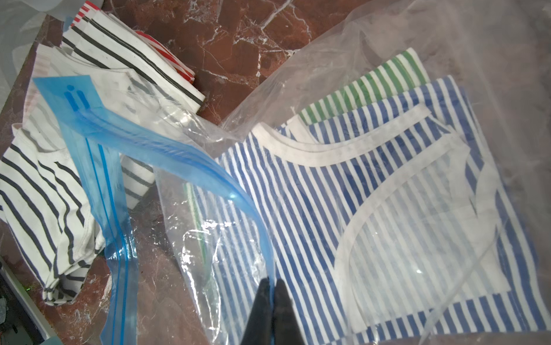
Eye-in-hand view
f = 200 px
Prompt: Can you estimate how far pixel [86, 273] is from pixel [167, 276] in mm? No need to be exact. Say it as you would aloud.
Response: one hundred thirty-four millimetres

Prompt: How far into the scene is pixel [490, 272], counting from the camera in mm? No need to be exact. Say it as you would aloud.
Response: one hundred sixty-seven millimetres

Prompt: Depth reading at pixel [353, 124] in mm? No need to be exact. Say it as you would aloud.
Response: two hundred five millimetres

Prompt: Quick sanity check: pixel [167, 276] more than 600 millimetres out from the camera? True or false?
Response: false

Prompt: How far into the scene is pixel [322, 45], counting from the camera in mm? No need to be exact. Say it as you would aloud.
Response: two hundred twenty-nine millimetres

Prompt: hey which is further back, pixel [280, 256] or pixel [86, 273]
Response: pixel [86, 273]

